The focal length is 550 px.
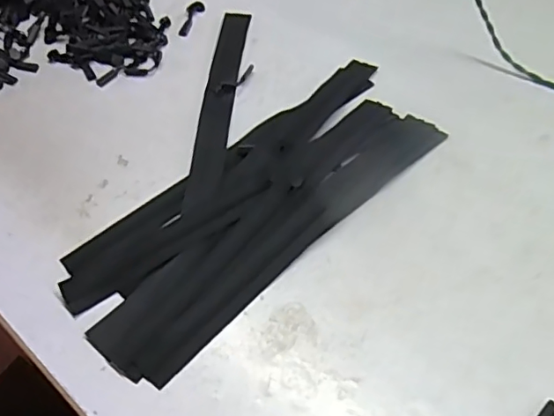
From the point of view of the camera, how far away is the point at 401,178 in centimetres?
51.3

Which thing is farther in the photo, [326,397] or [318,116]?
[318,116]

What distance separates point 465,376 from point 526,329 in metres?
0.06

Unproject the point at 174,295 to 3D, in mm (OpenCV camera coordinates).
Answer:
(-82, 70, 433)

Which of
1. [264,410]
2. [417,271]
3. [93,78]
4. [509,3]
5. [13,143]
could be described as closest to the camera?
[264,410]

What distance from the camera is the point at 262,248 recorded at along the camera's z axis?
1.507 ft

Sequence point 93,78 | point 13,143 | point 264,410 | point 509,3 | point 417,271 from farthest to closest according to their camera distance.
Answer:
point 509,3
point 93,78
point 13,143
point 417,271
point 264,410

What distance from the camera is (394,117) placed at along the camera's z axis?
1.825 feet

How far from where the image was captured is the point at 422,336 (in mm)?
425

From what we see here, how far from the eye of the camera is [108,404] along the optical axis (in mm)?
383

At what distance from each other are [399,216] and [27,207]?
329 mm

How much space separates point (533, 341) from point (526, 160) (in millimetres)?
183

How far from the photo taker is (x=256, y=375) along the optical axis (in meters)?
0.40

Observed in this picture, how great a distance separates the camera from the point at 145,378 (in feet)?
1.29

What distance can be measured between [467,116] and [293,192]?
199 millimetres

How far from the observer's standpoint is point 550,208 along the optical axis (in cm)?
49.7

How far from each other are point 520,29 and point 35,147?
1.737ft

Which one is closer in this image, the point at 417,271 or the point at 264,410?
the point at 264,410

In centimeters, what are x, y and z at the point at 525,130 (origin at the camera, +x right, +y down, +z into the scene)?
(23.8, -7.4, 55.3)

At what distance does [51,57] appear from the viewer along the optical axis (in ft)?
1.95

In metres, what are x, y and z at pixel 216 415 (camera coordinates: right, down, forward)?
(-0.043, 0.147, 0.381)

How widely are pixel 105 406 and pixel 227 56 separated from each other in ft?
1.26

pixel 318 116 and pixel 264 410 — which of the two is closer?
pixel 264 410
